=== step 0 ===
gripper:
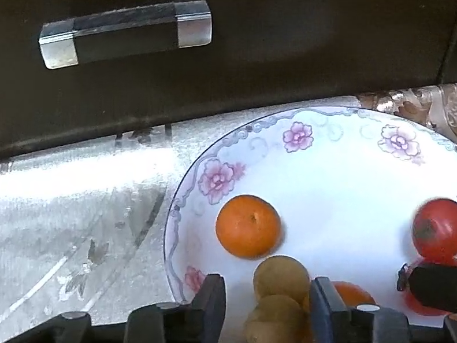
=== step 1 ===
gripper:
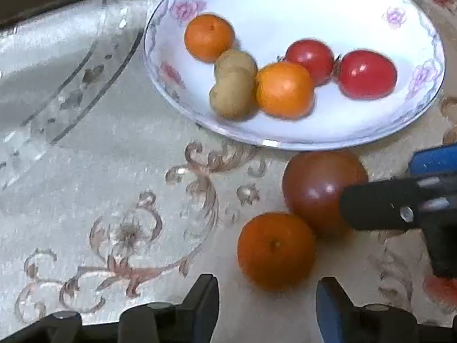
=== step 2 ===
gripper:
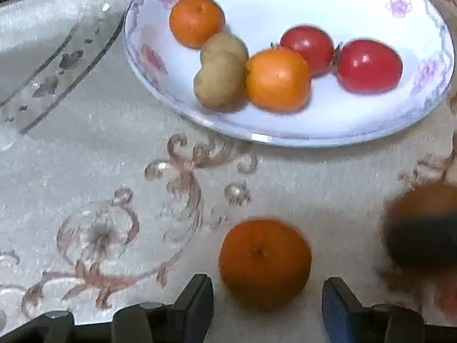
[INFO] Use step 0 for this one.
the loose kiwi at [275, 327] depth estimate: 6.5 inches
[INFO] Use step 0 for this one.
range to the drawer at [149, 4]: 8.3 inches
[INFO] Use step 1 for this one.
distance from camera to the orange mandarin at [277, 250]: 7.2 inches
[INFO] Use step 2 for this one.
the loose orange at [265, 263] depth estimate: 6.0 inches
